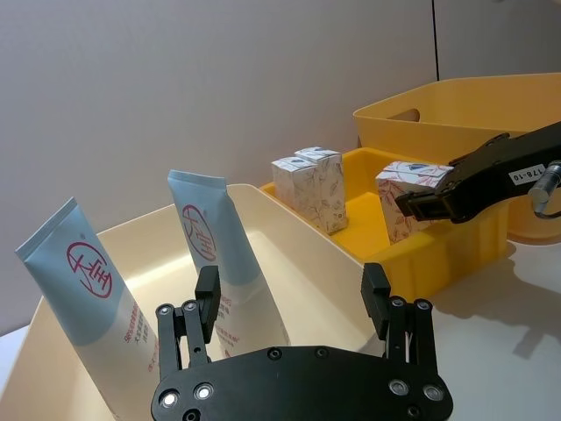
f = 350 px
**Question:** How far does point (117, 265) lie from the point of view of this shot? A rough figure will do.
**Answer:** About 44cm

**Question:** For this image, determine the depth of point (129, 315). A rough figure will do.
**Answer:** About 22cm

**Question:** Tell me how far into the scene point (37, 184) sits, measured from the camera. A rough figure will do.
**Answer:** About 40cm

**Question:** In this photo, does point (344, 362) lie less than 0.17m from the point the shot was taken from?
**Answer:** Yes

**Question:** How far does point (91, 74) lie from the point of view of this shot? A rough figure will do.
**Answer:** About 38cm

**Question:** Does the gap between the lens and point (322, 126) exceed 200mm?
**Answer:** Yes

